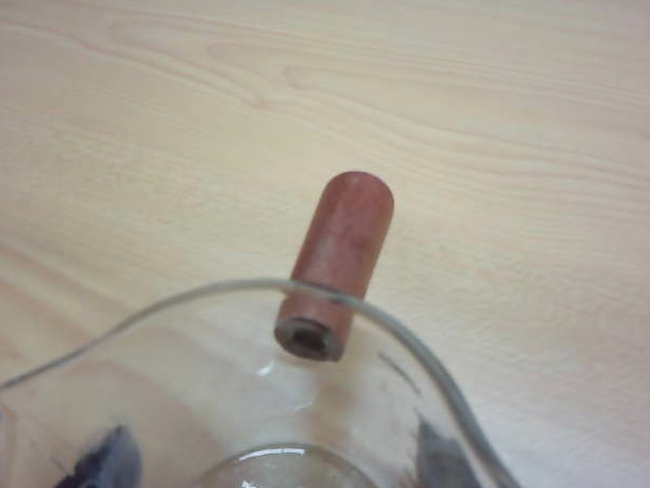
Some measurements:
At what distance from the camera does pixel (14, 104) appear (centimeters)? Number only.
22.3
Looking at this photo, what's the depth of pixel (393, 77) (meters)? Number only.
0.236
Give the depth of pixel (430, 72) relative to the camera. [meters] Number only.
0.239
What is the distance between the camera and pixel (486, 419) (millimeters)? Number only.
118
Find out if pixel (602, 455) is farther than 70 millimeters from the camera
Yes
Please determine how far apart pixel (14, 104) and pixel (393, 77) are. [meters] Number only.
0.176
